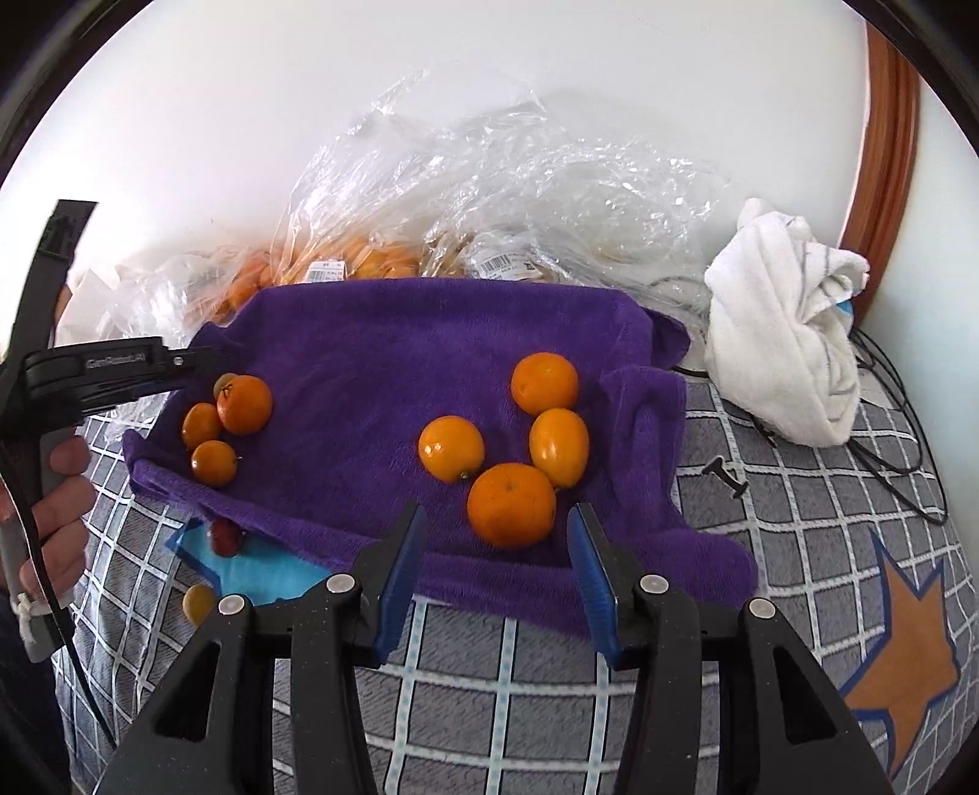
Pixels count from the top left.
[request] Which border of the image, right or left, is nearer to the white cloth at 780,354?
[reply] right
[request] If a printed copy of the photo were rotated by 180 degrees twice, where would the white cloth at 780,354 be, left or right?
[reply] right
